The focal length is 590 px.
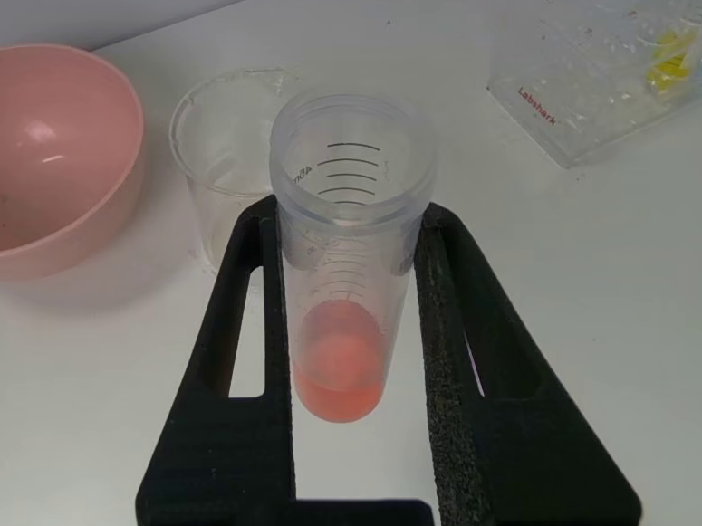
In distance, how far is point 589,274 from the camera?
1.216ft

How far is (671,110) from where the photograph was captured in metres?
0.439

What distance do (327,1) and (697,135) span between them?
295mm

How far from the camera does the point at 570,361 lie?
344 millimetres

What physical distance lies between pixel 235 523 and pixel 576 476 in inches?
1.56

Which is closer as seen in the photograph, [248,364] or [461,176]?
[248,364]

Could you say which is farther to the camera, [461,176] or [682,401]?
[461,176]

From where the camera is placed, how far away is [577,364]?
1.124 feet

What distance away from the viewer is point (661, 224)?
1.284ft

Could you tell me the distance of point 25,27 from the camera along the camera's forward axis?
388 mm

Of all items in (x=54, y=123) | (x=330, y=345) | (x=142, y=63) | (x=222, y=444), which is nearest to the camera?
(x=222, y=444)

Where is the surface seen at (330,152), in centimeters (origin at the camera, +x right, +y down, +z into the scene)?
(-0.5, -2.4, 12.7)

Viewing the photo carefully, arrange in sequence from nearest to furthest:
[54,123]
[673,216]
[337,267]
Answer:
[337,267], [54,123], [673,216]

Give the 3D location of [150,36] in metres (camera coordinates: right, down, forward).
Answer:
(-0.159, -0.180, 0.444)

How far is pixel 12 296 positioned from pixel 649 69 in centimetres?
47.4

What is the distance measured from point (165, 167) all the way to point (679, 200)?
0.343 metres

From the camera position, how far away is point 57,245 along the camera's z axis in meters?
0.273

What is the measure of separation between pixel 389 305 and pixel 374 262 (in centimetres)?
1.8

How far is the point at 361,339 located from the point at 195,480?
71mm

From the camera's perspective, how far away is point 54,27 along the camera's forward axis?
0.401m

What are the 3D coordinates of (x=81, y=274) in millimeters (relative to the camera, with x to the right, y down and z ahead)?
(-166, 7, 346)

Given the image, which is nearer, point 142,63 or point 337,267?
point 337,267

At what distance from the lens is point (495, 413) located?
0.079m
